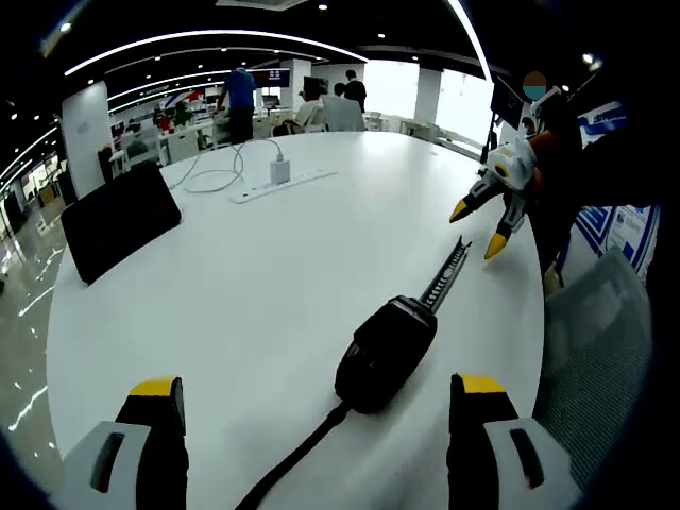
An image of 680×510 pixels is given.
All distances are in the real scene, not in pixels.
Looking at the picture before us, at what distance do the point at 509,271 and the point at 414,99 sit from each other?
589.0 cm

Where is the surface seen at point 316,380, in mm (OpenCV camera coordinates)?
(-9, 97, 180)

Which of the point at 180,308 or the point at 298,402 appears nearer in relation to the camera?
the point at 298,402

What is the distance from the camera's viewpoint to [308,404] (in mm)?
163

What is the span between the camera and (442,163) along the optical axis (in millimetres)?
898

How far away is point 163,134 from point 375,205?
3.35 meters

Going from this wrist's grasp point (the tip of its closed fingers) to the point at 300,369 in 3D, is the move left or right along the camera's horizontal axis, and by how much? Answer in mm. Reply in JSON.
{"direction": "left", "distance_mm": 27}

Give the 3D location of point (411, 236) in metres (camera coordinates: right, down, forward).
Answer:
(0.143, -0.055, 0.360)

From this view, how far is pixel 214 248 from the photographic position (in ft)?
0.99

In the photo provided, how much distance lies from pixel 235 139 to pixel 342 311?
126.39 inches

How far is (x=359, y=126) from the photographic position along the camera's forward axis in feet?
5.21

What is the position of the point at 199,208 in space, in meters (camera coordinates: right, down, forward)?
(-0.255, -0.120, 0.392)

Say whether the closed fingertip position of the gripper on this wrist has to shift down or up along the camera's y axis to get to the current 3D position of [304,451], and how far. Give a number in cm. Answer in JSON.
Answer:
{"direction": "down", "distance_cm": 8.1}

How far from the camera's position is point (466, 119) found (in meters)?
3.48

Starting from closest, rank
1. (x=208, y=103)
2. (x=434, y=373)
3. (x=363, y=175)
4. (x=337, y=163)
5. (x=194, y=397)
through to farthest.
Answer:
(x=194, y=397)
(x=434, y=373)
(x=363, y=175)
(x=337, y=163)
(x=208, y=103)

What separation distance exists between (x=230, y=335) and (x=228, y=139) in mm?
3404

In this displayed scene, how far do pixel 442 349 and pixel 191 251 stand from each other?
352 mm

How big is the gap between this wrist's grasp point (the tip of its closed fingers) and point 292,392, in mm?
78

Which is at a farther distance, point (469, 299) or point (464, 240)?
point (464, 240)

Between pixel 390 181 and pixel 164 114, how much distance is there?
6.43 meters

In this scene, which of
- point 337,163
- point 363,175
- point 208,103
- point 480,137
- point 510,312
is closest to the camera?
point 510,312

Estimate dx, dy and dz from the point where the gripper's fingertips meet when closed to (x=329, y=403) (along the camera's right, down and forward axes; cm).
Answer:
(-0.1, 5.3, 5.0)

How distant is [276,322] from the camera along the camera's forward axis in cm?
22.2

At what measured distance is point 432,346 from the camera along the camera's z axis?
20.9 cm

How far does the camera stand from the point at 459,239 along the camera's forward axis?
34.0cm

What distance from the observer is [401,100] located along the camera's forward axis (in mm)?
4297
